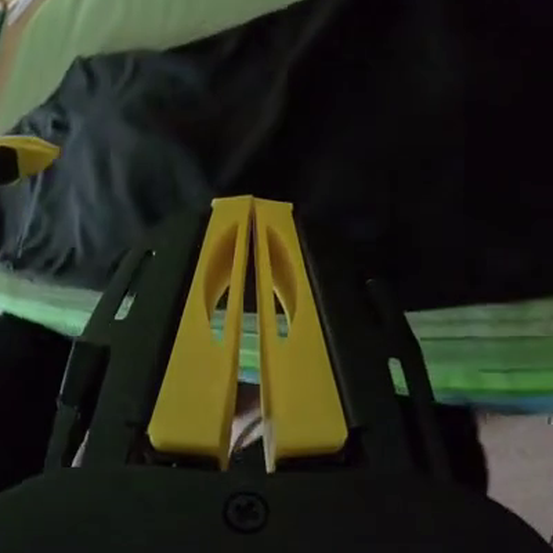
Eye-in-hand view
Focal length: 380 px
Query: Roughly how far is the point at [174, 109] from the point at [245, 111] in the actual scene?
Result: 7.7 centimeters
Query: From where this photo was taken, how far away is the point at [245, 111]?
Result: 27.5 centimeters
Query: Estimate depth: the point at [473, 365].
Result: 19.7 centimeters
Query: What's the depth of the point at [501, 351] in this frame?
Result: 18.9 centimeters
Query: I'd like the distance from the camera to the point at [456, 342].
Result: 20.2 centimeters
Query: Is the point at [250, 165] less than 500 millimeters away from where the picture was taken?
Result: yes
